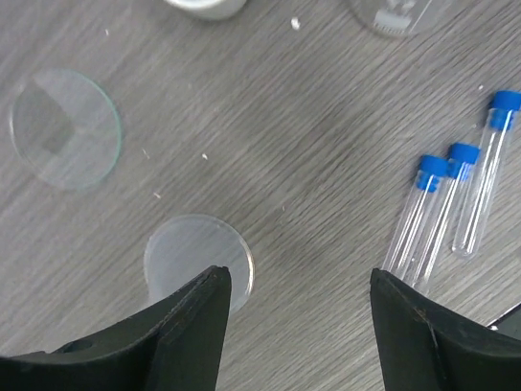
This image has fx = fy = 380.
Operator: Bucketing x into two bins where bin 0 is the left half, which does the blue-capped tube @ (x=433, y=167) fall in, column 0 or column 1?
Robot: Column 1
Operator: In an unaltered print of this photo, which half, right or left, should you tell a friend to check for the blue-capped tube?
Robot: Right
